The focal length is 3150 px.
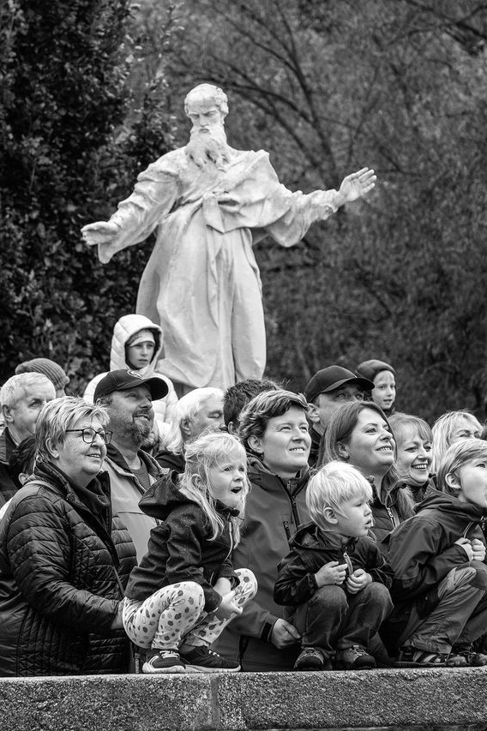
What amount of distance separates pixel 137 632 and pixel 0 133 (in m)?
18.9

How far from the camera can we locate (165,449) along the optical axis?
49.1 feet

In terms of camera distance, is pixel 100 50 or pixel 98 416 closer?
pixel 98 416

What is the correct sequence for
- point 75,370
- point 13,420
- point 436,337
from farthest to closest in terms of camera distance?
point 436,337, point 75,370, point 13,420

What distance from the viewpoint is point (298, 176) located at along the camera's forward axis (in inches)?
1731

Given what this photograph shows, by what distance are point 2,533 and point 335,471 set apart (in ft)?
4.10

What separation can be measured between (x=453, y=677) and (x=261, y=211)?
10.1 m

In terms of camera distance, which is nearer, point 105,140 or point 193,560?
point 193,560

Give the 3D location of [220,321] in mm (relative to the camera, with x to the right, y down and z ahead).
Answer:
(-149, -287, 20719)

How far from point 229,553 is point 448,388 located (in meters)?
26.0

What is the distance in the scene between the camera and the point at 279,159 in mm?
44286

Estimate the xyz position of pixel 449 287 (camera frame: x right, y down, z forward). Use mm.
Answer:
(2458, -930, 37599)

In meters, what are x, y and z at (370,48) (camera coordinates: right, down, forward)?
(1.65, -4.12, 40.98)

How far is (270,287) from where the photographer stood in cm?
4316

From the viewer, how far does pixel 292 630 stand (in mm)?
11405

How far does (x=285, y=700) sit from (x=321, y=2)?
111ft

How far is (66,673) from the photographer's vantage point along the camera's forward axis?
36.8 ft

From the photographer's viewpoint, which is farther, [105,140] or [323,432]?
[105,140]

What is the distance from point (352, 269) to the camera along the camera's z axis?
39.7m

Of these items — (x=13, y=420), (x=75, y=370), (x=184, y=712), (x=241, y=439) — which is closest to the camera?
(x=184, y=712)

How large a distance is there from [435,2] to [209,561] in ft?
97.2

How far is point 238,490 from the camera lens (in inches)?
441

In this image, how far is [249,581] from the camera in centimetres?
1117
